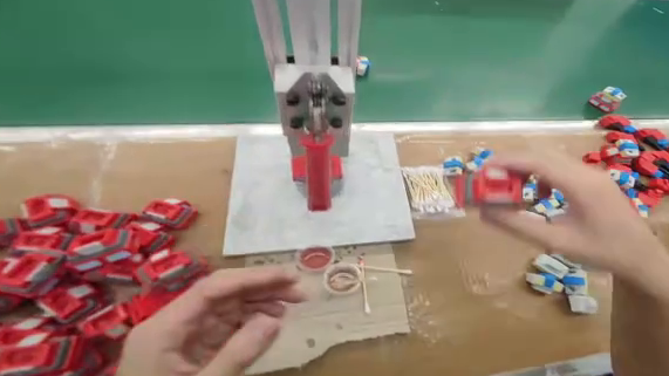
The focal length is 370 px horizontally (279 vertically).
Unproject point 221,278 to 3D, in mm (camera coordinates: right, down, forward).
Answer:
(-61, 66, 240)

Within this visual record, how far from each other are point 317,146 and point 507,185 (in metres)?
0.14

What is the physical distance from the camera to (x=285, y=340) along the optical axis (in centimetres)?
38.4

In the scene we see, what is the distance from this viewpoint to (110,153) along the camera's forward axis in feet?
1.63

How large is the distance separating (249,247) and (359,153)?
0.19 metres

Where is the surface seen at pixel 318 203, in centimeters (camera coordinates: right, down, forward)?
(-1.1, 1.5, 31.4)

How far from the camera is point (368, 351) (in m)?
0.38

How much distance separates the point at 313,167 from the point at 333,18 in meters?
0.14

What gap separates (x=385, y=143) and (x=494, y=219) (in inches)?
10.36

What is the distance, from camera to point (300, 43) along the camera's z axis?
0.894ft

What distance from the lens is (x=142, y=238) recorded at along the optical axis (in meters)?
0.41

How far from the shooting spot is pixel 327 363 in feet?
1.23

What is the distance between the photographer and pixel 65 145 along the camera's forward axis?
50.8 centimetres

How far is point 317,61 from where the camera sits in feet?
0.96

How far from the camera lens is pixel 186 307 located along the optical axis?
235 mm

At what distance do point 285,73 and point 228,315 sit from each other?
234 mm

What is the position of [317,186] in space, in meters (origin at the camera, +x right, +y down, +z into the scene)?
(-0.012, -0.004, 0.302)
